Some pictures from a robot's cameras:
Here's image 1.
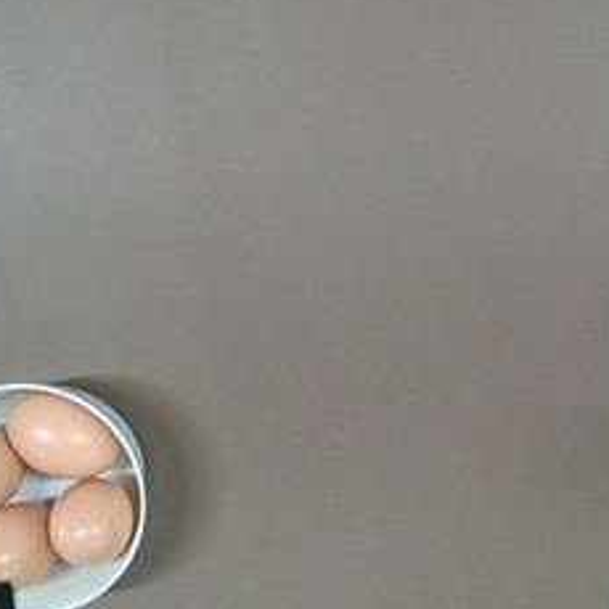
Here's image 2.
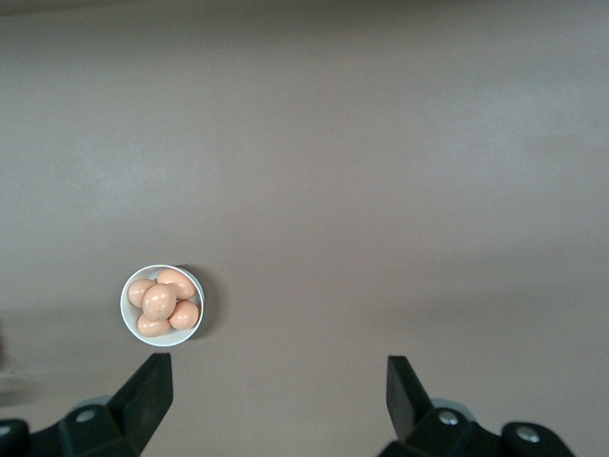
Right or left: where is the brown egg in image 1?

Left

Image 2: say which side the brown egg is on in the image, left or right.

Left

